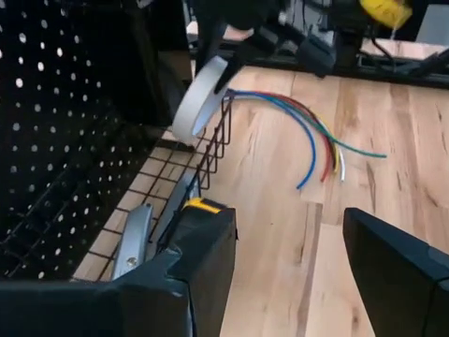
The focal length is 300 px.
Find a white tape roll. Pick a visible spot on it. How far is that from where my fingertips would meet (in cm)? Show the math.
Where the fingertips would meet: at (293, 224), depth ≈ 11.0 cm
White tape roll: at (201, 102), depth ≈ 29.2 cm
Forward = object depth − fingertip depth = 29.2 − 11.0 = 18.2 cm
Right of the fingertips ≈ -7.2 cm
Down from the fingertips ≈ -8.5 cm
Straight-line distance = √(forward² + right² + down²) = √(18.2² + (-7.2)² + (-8.5)²) = 21.3 cm
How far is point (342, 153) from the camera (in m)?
0.478
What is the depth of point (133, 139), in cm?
41.0
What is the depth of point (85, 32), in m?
0.261
